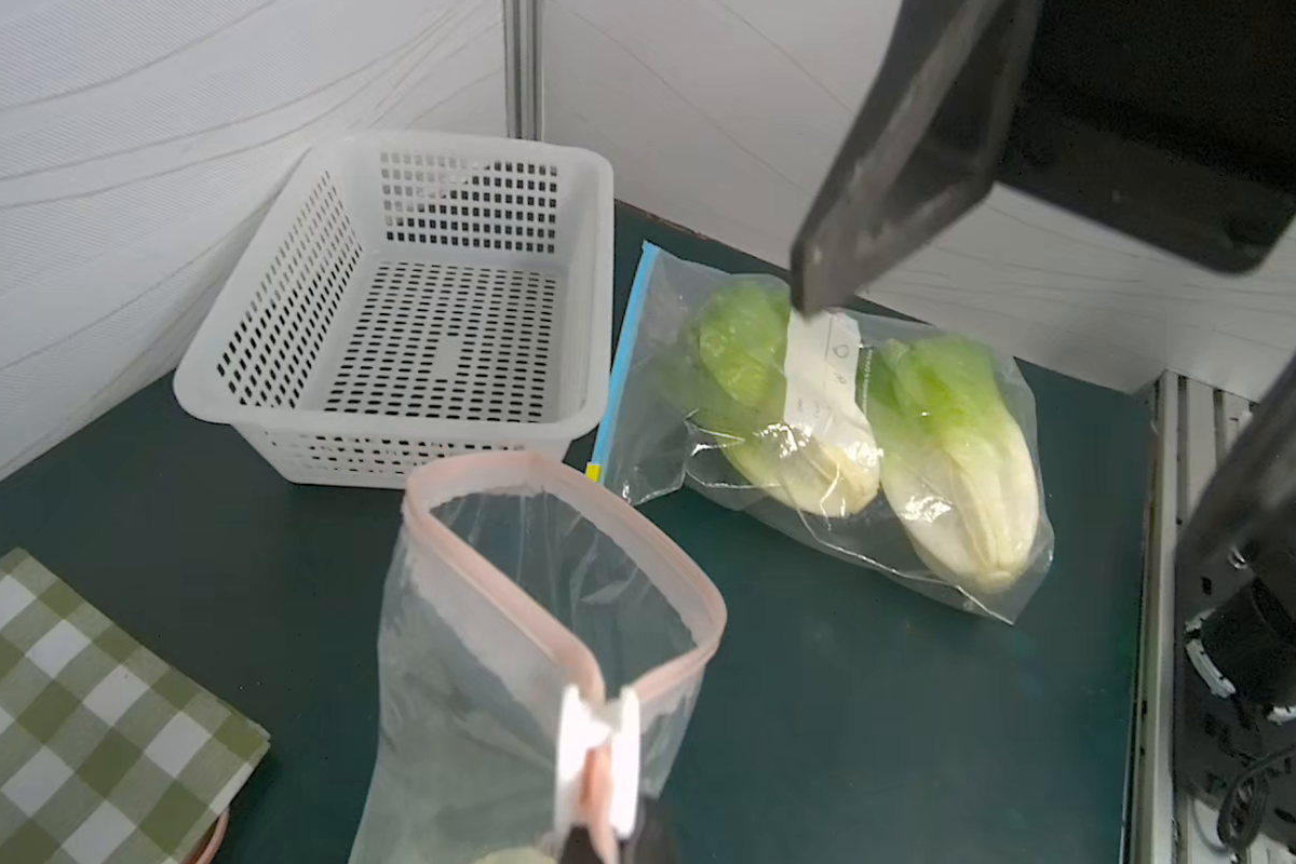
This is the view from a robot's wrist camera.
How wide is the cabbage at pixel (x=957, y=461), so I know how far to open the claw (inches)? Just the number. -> 3.8
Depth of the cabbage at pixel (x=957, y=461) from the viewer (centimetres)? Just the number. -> 47.3
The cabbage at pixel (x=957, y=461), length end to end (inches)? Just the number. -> 6.7
